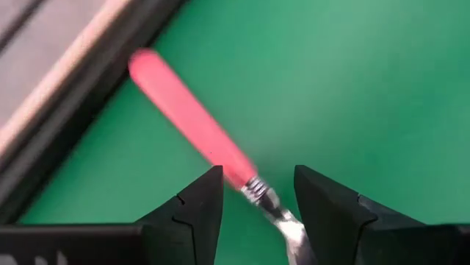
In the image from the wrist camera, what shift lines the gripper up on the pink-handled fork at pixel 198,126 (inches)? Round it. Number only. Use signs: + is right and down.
[-1, -1]

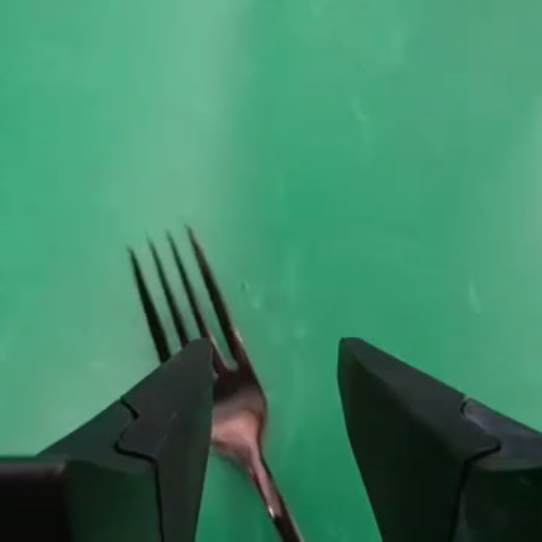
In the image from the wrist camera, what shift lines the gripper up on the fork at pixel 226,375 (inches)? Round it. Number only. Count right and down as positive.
[0, 1]

